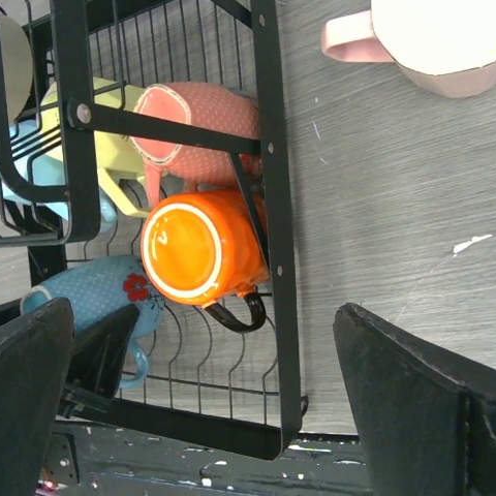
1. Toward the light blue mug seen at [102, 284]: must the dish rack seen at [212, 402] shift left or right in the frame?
left
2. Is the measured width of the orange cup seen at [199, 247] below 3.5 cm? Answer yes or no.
No
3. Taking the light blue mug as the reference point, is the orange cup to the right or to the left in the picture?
right
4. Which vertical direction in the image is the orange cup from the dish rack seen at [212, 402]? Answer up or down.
up
